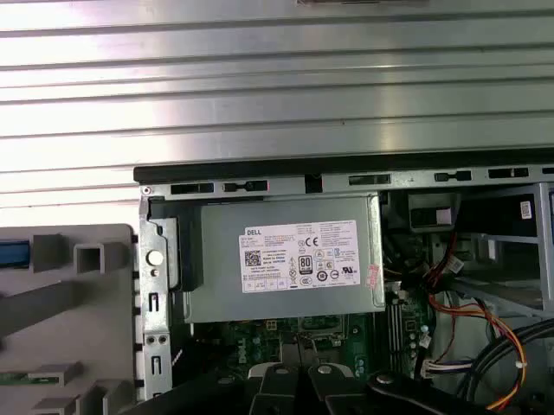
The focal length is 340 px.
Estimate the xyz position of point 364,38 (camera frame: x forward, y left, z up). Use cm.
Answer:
(38.7, -10.0, 19.7)

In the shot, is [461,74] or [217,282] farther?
[461,74]

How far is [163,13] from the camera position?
383 mm

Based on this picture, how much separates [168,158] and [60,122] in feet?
0.420

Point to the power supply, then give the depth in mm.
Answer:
(294, 267), 221 mm

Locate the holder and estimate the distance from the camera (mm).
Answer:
(53, 285), 341 mm

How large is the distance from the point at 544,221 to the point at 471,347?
0.630 ft

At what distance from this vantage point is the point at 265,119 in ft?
1.255

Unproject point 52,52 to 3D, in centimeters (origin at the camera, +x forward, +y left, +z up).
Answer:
(38.0, 25.2, 17.9)

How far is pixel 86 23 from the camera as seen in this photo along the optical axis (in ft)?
1.249

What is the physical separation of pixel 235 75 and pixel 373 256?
0.875 ft

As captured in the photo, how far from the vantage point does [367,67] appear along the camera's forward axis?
386mm

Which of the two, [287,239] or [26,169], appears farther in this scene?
[26,169]

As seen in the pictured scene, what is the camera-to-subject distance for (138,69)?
381 millimetres

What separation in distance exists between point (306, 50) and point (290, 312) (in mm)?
298

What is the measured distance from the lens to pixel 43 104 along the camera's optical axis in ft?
1.241

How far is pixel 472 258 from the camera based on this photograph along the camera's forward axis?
0.366 metres

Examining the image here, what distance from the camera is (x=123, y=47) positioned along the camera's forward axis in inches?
15.01

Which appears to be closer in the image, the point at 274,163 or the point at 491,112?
the point at 274,163
